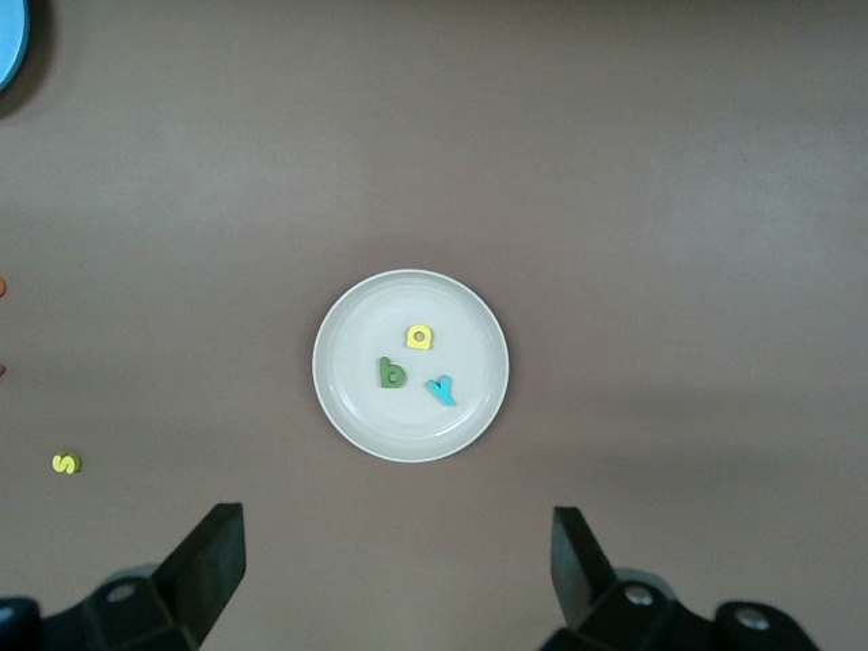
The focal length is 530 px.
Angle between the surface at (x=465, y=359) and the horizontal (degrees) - 4 degrees
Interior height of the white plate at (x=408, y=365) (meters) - 0.02 m
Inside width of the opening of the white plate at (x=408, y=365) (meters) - 0.19 m
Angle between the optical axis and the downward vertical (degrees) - 7 degrees
